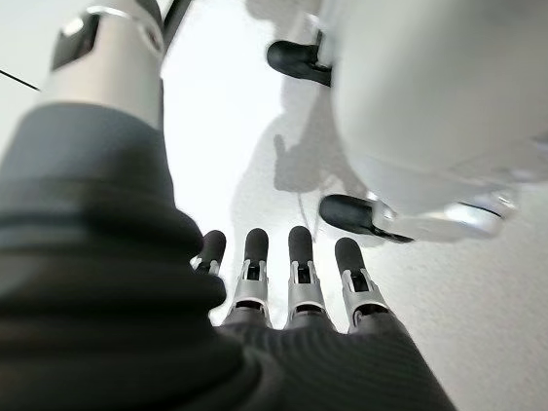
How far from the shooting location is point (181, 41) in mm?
650

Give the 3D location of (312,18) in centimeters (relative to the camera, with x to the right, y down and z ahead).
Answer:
(8.7, -41.8, 65.6)

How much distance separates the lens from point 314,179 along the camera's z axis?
2.107 ft

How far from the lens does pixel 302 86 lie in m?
0.648

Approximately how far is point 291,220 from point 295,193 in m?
0.058

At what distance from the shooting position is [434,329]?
644 millimetres

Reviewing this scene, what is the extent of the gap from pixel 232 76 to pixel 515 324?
0.763 meters

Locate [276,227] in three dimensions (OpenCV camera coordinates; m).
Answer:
(0.006, 0.045, 0.638)

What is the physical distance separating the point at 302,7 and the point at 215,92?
0.272 meters

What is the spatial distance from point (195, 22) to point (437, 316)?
0.797 meters

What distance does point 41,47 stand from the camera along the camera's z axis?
396 millimetres

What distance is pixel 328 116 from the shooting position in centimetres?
64.7

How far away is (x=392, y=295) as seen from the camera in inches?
25.37

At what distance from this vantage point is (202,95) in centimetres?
64.8

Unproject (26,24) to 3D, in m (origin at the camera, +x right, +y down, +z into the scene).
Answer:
(-0.316, -0.231, 0.374)

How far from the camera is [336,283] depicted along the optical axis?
0.640 meters

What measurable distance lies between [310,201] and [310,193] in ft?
0.054

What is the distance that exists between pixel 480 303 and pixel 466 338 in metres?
0.073
